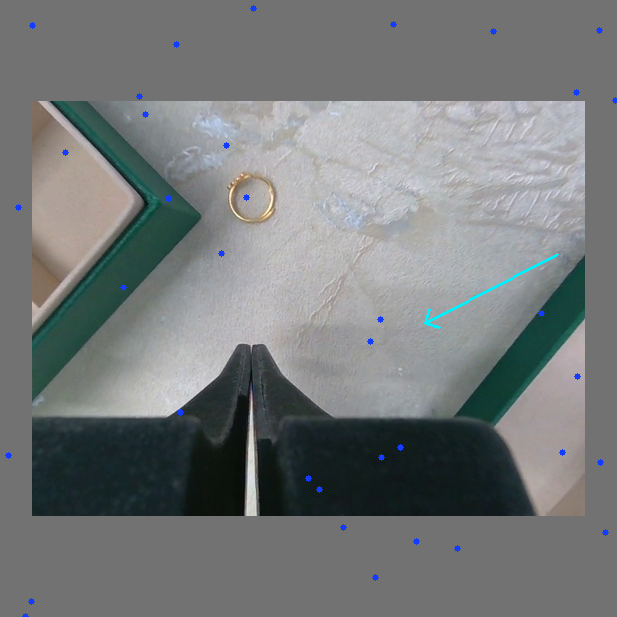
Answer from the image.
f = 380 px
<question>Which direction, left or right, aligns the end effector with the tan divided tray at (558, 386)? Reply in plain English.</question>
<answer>From the hand's current position, the tan divided tray at (558, 386) is to the right.</answer>
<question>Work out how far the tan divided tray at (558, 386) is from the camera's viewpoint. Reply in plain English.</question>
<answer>The camera is separated from the tan divided tray at (558, 386) by 178 millimeters.</answer>
